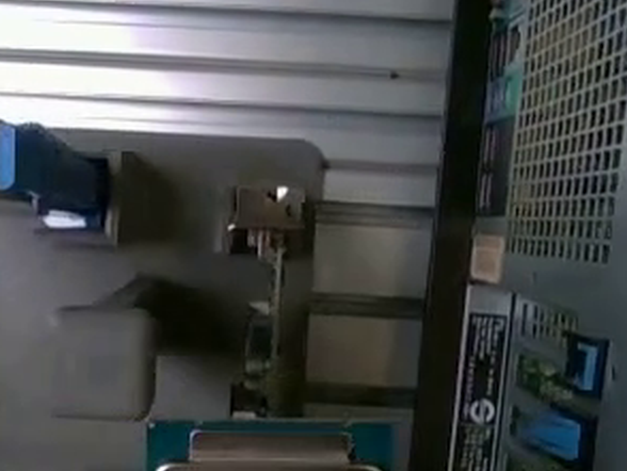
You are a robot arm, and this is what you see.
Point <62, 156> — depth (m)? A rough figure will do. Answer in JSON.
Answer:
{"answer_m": 0.23}
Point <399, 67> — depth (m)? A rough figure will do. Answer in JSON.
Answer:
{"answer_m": 0.37}
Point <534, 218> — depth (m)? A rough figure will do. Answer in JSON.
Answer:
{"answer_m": 0.28}
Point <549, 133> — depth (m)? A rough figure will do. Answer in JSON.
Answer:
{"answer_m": 0.28}
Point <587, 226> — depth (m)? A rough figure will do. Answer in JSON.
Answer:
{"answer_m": 0.24}
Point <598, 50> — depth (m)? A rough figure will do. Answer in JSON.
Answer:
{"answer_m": 0.25}
